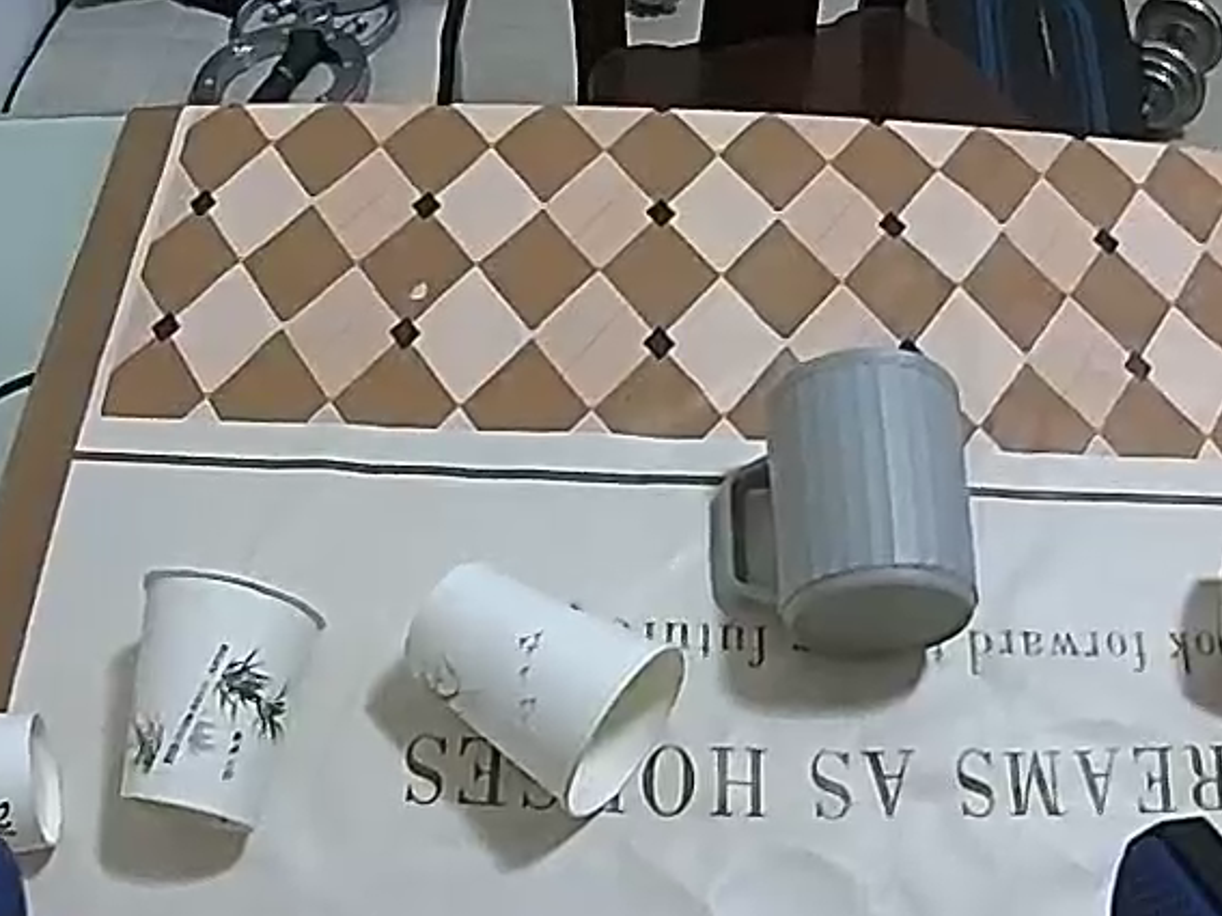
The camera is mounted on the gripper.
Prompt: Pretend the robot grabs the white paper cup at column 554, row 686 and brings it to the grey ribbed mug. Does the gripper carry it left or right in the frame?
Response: Right

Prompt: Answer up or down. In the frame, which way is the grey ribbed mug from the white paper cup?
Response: Up

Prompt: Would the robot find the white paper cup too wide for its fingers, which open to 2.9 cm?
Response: Yes

